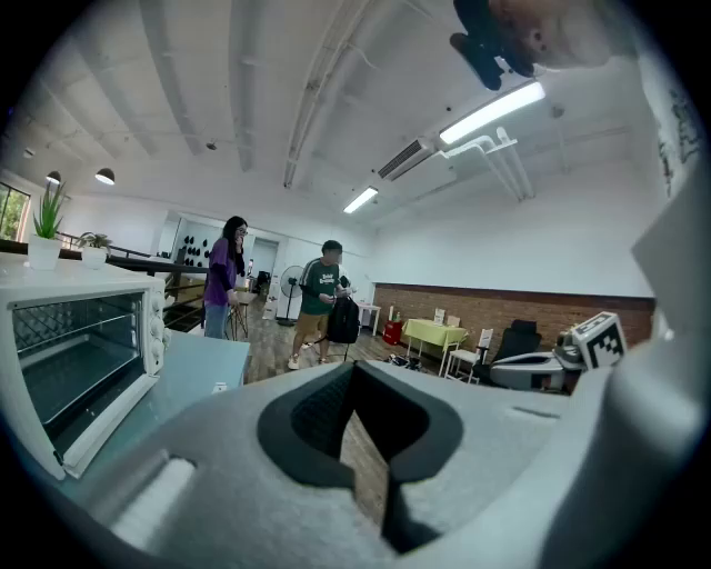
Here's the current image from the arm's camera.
(1) Depth check: which is nearer the camera, the spot at pixel (283, 331) or the spot at pixel (494, 199)?
Solution: spot at pixel (494, 199)
(2) In this image, which is closer: the spot at pixel (327, 281) or the spot at pixel (433, 242)?
Solution: spot at pixel (327, 281)
(3) Okay, the spot at pixel (437, 312) versus the spot at pixel (391, 279): which one's closer to the camera?
Solution: spot at pixel (437, 312)
(4) Along the viewing direction, how far away is the spot at pixel (366, 308), in m? Leave out the unit.
Solution: 4.10
(5) Distance of the spot at pixel (433, 242) relative to the spot at pixel (437, 312), in m? Leave out the unit.
Solution: 1.43
